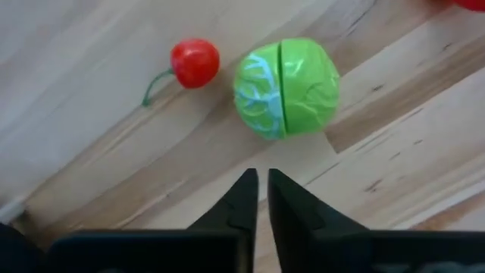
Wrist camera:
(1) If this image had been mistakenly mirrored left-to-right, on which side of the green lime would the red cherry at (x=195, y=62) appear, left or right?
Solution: right
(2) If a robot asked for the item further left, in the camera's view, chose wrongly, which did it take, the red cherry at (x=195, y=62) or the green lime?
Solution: the green lime
